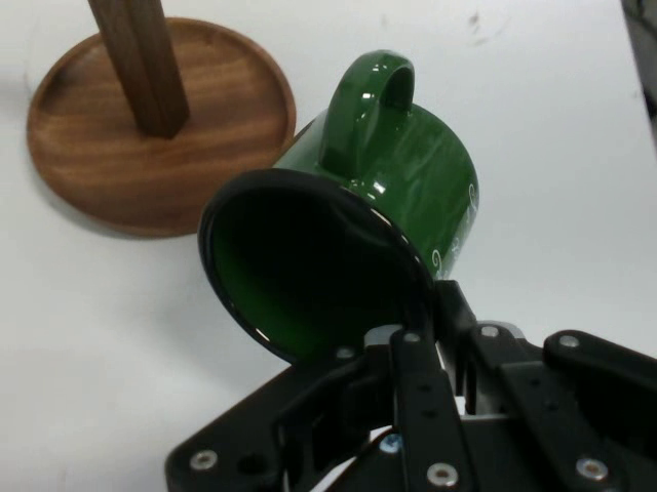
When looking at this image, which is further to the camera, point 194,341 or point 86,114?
point 86,114

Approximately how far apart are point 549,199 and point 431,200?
0.596 feet

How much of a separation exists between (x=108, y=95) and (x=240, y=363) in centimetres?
17.1

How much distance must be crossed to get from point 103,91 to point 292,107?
107 millimetres

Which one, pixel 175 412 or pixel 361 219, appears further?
pixel 175 412

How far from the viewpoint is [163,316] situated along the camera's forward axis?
0.32 meters

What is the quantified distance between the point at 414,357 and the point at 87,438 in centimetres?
21.0

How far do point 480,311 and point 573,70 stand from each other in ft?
0.62

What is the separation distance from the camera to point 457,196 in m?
0.22

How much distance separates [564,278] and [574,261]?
13mm

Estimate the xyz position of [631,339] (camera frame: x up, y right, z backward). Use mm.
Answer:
(-49, 157, -325)

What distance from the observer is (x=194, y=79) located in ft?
1.19

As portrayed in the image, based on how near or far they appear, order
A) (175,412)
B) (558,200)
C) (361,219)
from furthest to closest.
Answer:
1. (558,200)
2. (175,412)
3. (361,219)

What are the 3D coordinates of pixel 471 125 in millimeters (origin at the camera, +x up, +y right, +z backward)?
(74, 88, -386)

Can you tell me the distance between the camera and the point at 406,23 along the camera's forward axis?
424mm

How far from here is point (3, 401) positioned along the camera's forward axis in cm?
29.6

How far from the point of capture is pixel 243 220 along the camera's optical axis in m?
0.22

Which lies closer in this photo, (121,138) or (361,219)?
(361,219)

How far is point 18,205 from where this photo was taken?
342mm

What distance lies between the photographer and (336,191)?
178mm

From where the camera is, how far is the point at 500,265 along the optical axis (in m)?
0.34

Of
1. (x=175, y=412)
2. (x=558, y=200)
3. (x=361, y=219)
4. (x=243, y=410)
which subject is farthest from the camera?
(x=558, y=200)

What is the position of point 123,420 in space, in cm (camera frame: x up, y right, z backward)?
(-8.3, -9.6, -29.3)
